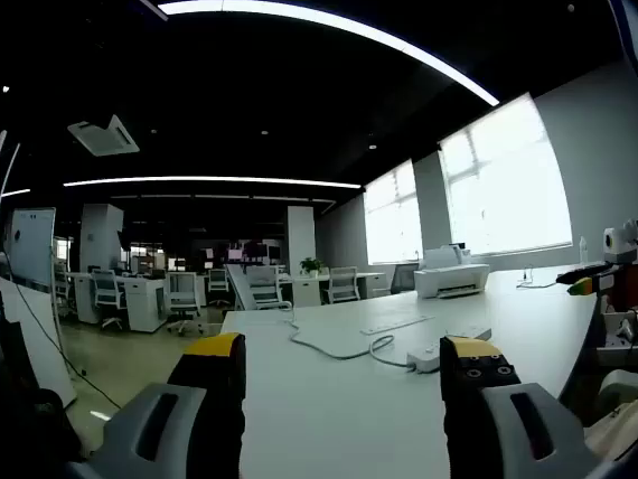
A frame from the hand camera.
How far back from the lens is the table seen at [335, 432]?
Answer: The camera is 9 inches from the table seen at [335, 432].
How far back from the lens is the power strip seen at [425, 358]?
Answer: The camera is 15 inches from the power strip seen at [425, 358].
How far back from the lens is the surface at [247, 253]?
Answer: The camera is 239 inches from the surface at [247, 253].
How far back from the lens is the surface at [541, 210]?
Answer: The camera is 67 inches from the surface at [541, 210].
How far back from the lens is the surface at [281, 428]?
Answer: The camera is 10 inches from the surface at [281, 428].
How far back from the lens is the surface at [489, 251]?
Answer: The camera is 95 inches from the surface at [489, 251].
